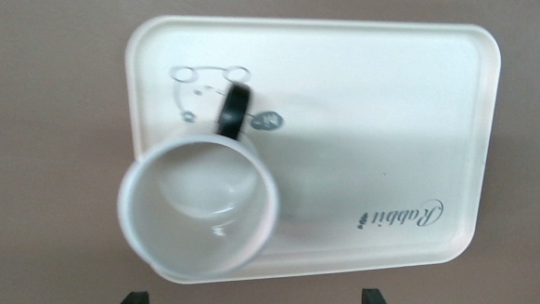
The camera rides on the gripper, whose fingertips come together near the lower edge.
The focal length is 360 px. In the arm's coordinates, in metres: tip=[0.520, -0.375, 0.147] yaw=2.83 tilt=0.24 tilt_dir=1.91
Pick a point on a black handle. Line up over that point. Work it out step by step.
Black handle: pixel (233, 113)
Spot straight below the gripper: (241, 186)
Error right in the picture ≈ -0.005 m
Error up in the picture ≈ 0.072 m
Picture right, in the arm's axes = (cos(yaw), sin(yaw)) = (cos(2.83), sin(2.83)) = (-0.952, 0.307)
Picture up, in the arm's axes = (-sin(yaw), cos(yaw)) = (-0.307, -0.952)
Move = error right · picture right + error up · picture up = -0.005 · (-0.952, 0.307) + 0.072 · (-0.307, -0.952) = (-0.017, -0.070) m
Target = tip + move = (0.520, -0.375) + (-0.017, -0.070) = (0.503, -0.445) m
Distance to move = √((-0.017)² + (-0.070)²) = 0.072 m
Lined up to begin with (within 0.02 m)? 0.072 ≥ 0.02, so no
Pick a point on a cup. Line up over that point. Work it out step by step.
Cup: pixel (199, 199)
Spot straight below the gripper: (241, 186)
Error right in the picture ≈ -0.036 m
Error up in the picture ≈ -0.008 m
Picture right, in the arm's axes = (cos(yaw), sin(yaw)) = (cos(2.83), sin(2.83)) = (-0.952, 0.307)
Picture up, in the arm's axes = (-sin(yaw), cos(yaw)) = (-0.307, -0.952)
Move = error right · picture right + error up · picture up = -0.036 · (-0.952, 0.307) + (-0.008) · (-0.307, -0.952) = (0.037, -0.003) m
Target = tip + move = (0.520, -0.375) + (0.037, -0.003) = (0.557, -0.378) m
Distance to move = √(0.037² + (-0.003)²) = 0.037 m
Lined up to begin with (within 0.02 m)? 0.037 ≥ 0.02, so no
